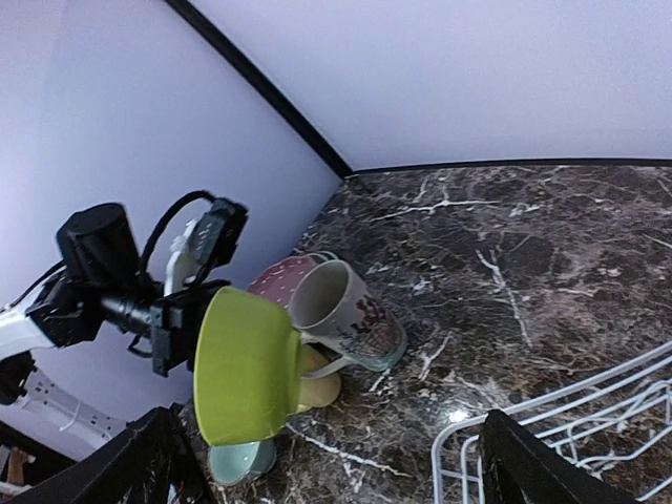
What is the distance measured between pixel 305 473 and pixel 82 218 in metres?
0.398

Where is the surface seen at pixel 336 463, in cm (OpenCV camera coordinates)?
(1.3, 26.1, 39.5)

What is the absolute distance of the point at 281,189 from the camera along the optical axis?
0.847 metres

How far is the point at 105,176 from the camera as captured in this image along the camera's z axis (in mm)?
625

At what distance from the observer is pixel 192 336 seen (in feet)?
0.886

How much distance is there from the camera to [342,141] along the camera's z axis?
0.822 m

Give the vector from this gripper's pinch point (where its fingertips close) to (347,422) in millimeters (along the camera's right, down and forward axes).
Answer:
(26, 166, 335)

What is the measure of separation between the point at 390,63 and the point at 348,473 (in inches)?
23.59

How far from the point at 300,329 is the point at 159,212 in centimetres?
47.8

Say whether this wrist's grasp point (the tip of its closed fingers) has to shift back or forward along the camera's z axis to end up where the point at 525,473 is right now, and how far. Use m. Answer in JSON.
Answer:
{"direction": "back", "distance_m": 0.026}

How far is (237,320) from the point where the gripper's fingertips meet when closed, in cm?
12.1

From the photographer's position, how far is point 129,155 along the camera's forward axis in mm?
648

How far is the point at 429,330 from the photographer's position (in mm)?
437

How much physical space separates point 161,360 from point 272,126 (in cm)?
68.2

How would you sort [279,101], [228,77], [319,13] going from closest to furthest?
[319,13] → [228,77] → [279,101]

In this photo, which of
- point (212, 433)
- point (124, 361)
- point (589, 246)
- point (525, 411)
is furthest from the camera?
point (124, 361)

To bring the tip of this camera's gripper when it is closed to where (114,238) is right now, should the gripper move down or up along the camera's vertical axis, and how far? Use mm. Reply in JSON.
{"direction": "up", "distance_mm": 64}

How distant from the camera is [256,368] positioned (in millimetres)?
191

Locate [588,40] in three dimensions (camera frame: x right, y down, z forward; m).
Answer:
(0.303, -0.246, 0.288)

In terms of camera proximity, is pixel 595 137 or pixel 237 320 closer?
pixel 237 320

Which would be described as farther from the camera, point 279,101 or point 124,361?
point 279,101

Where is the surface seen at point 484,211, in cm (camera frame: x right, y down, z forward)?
(23.4, -6.1, 49.6)

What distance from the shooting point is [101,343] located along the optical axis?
64.9cm

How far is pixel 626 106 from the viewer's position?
31.6 cm

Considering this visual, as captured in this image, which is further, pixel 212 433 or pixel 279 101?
pixel 279 101

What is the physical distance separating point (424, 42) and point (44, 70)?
725 mm

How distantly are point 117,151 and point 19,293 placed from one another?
36.0 cm
